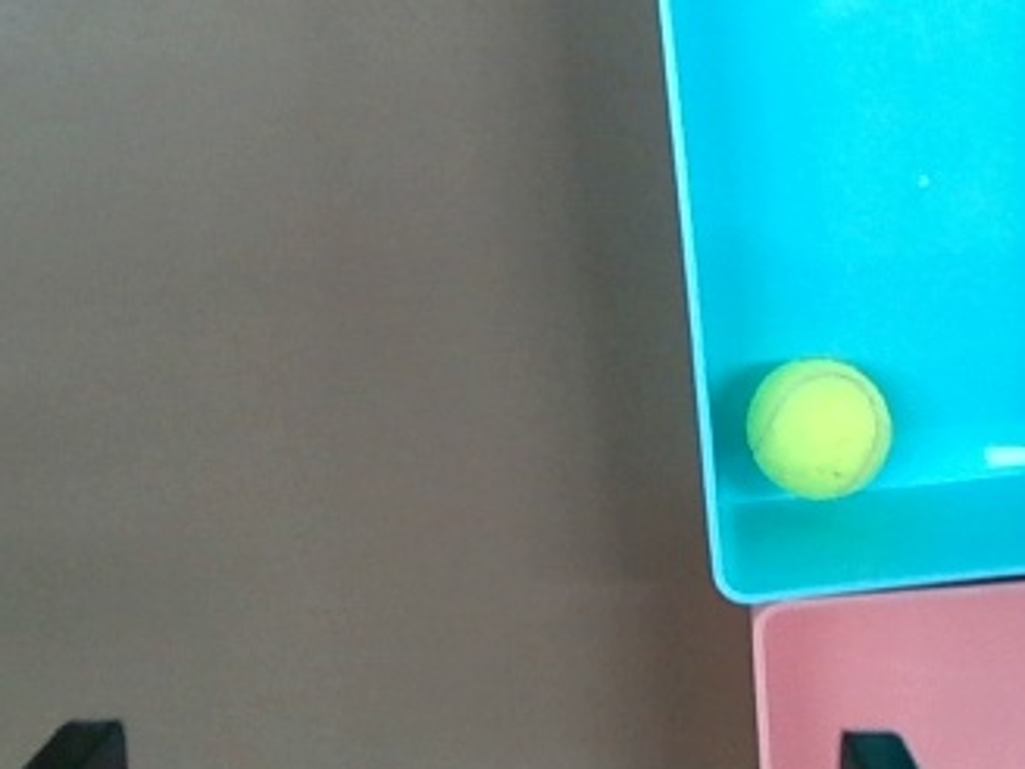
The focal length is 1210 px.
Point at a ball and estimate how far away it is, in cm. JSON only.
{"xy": [817, 426], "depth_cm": 53.3}
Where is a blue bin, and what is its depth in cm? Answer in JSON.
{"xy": [967, 542], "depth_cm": 53.5}
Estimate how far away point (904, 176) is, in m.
0.580
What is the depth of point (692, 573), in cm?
61.1
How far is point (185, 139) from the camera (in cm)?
58.3
